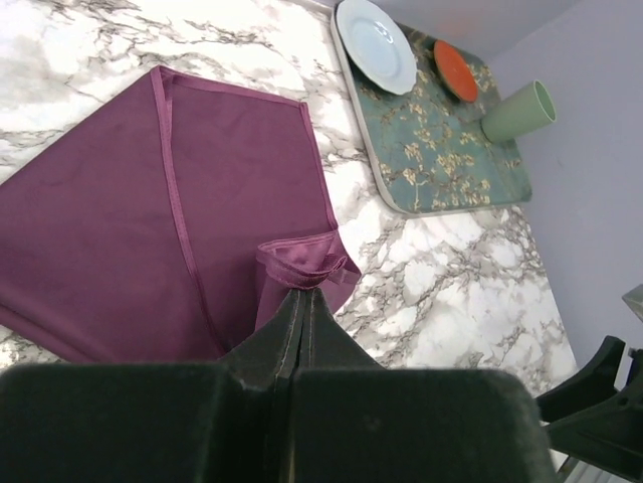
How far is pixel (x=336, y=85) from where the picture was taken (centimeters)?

approximately 49.8 centimeters

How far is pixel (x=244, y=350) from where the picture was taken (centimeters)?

approximately 8.6 centimeters

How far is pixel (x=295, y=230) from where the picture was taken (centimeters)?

approximately 39.0 centimeters

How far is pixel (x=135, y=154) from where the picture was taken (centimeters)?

approximately 30.4 centimeters

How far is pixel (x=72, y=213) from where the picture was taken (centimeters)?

approximately 26.9 centimeters

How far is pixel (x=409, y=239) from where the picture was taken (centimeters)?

approximately 50.5 centimeters

